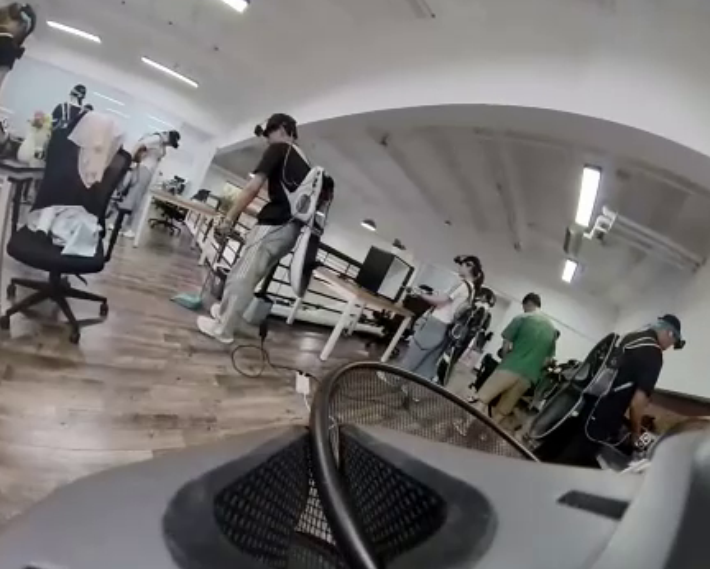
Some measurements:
Of the surface at [263, 226] and the surface at [94, 245], the one nearer the lens is the surface at [94, 245].
The distance of the surface at [324, 316] from the surface at [263, 226] is about 2.0 metres.
The surface at [324, 316] sits 3.4 metres from the camera.
In this image, the surface at [408, 92] is behind the surface at [107, 188] by roughly 0.7 metres.
The distance between the camera and the surface at [377, 314] comes out to 4.1 metres.
The camera is separated from the surface at [324, 354] by 2.4 metres.
The real-world distance between the surface at [324, 354] and the surface at [377, 314] is approximately 1.9 metres.
Measured point to point, the surface at [94, 245] and the surface at [107, 188] are 0.4 metres apart.
